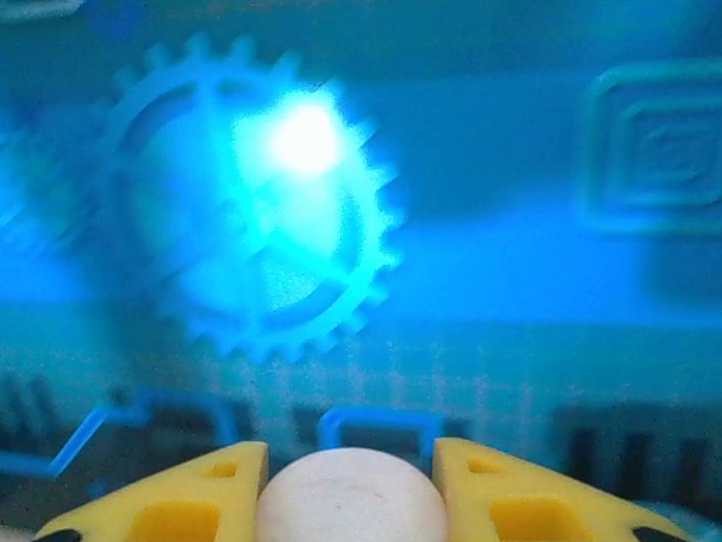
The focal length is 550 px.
The spot at (x=248, y=341) appears at a camera distance of 52 cm.
From the viewpoint of this photo, the spot at (x=281, y=402) is 55 cm away.
Going straight from the spot at (x=402, y=437) to the spot at (x=553, y=189) covers 28 cm.
